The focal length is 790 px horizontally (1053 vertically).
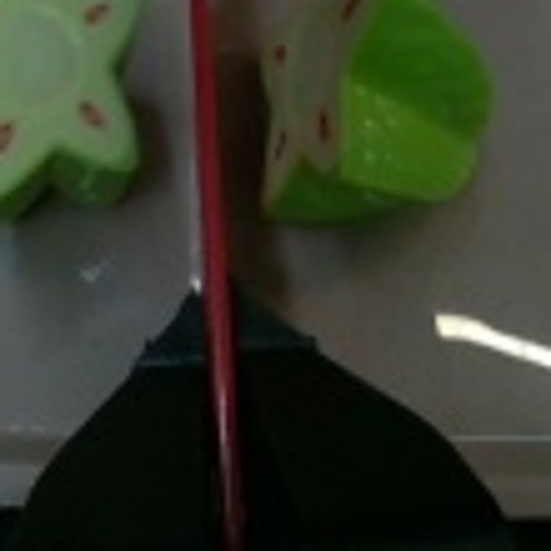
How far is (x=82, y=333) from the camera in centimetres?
16.5

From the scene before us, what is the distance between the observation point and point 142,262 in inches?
6.72

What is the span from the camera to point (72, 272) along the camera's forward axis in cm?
16.8

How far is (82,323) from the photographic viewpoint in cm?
16.6

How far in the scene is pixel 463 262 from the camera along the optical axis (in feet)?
0.595

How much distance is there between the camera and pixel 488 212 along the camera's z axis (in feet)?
0.608

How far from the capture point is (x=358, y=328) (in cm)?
17.3

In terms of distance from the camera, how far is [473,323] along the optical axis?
0.178 m
